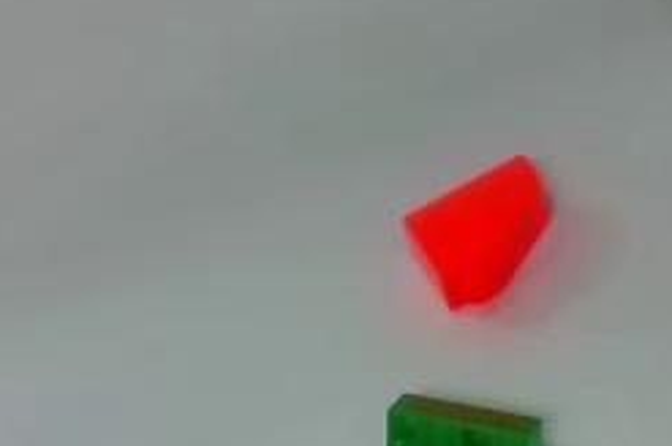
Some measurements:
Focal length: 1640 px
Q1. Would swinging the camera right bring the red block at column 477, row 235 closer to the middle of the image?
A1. Yes

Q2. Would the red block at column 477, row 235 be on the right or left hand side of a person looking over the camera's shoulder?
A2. Right

